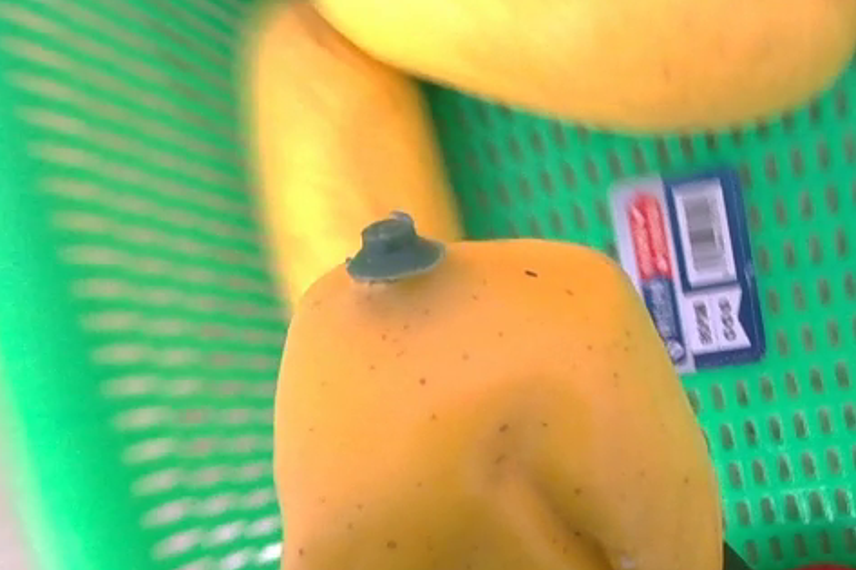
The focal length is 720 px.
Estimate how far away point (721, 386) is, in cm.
20.0
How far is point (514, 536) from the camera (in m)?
0.065
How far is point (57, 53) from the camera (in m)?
0.152
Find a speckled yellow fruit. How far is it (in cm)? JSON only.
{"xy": [493, 522], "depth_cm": 6.5}
